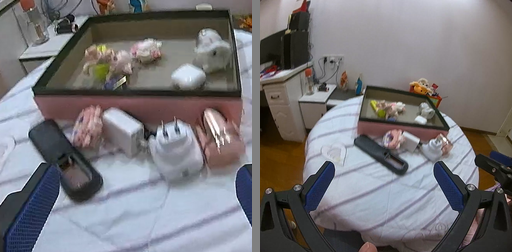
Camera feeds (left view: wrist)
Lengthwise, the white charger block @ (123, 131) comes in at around 64 mm.
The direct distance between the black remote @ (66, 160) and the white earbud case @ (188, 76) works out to 197 mm.
